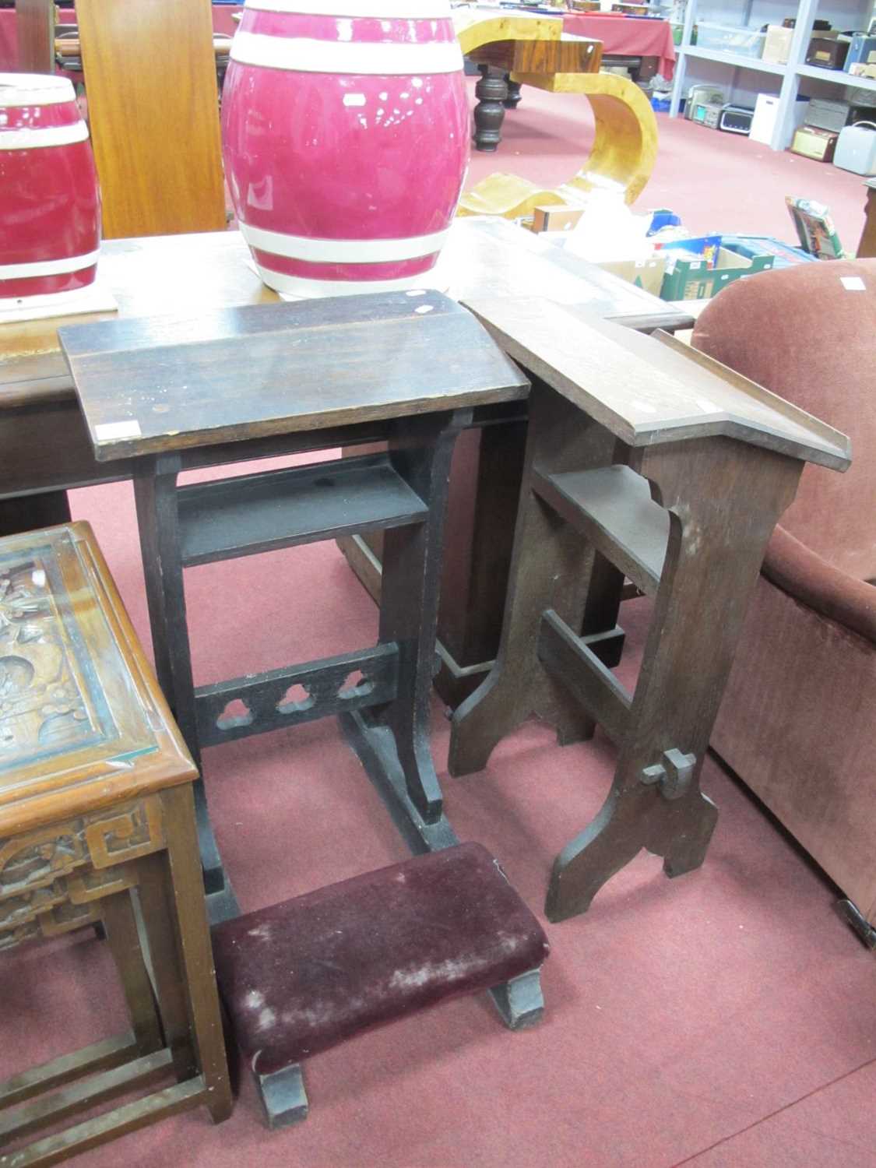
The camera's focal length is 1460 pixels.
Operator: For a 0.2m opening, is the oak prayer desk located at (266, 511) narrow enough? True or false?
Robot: False.
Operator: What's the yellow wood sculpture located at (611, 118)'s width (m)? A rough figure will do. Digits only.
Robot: 0.79
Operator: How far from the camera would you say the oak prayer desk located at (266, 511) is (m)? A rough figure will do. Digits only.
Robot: 1.91
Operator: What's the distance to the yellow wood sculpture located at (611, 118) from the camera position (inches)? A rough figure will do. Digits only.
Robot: 191
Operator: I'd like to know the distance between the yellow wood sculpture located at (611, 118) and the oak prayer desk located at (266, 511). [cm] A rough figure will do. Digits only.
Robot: 339
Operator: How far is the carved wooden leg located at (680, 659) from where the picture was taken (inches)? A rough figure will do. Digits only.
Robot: 76
